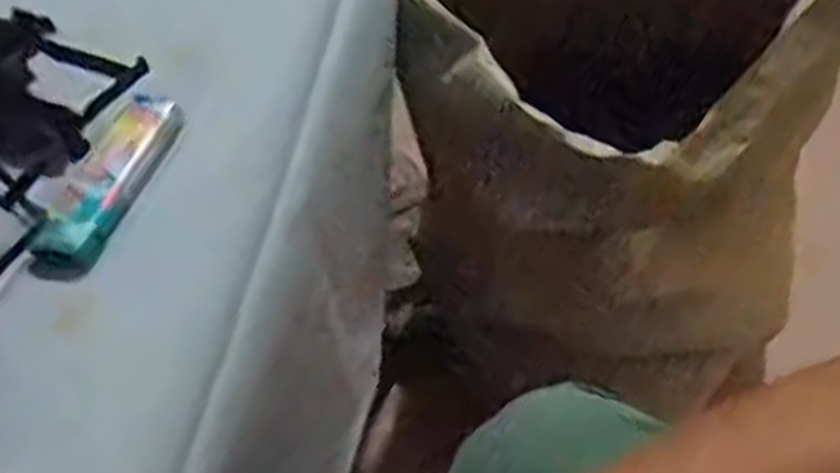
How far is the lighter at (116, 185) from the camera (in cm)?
39.3
